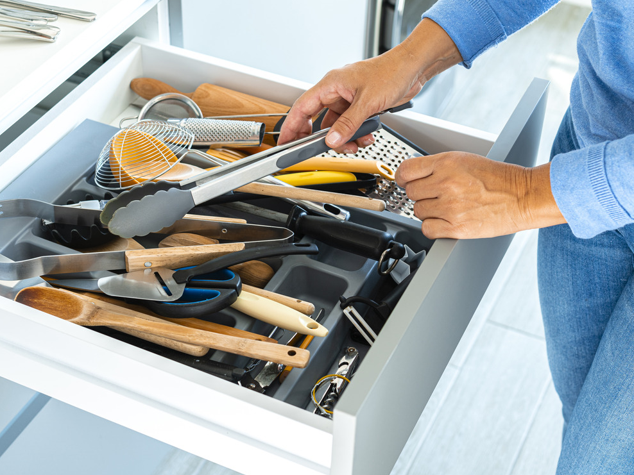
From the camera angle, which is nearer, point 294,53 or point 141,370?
point 141,370

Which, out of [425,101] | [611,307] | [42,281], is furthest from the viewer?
[425,101]

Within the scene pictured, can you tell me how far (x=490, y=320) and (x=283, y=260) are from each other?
1036mm

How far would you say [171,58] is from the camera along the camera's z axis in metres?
1.11

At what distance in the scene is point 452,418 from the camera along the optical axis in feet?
5.34

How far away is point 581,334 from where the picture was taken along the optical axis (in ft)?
3.34

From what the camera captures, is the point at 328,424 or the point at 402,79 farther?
the point at 402,79

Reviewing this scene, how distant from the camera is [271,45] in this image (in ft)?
5.02

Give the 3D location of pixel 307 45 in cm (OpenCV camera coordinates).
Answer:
(-2, -38, 166)

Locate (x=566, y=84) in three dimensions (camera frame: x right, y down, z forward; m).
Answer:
(0.78, -0.48, 2.62)

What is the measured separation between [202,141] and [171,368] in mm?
378

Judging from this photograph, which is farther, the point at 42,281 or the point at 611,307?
the point at 611,307

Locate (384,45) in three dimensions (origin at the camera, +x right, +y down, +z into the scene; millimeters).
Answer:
(156, -443, 1922)

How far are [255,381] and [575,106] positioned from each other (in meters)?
0.44

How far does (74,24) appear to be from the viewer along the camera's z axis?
38.6 inches

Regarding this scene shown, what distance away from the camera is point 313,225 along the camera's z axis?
88 centimetres

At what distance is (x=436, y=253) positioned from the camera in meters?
0.79

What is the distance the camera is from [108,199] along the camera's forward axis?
3.02ft

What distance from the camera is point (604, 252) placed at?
94 centimetres

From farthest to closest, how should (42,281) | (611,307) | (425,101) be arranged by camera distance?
(425,101) > (611,307) > (42,281)

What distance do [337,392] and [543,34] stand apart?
7.82 feet

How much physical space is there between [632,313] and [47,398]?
734mm

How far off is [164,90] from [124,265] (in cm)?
37
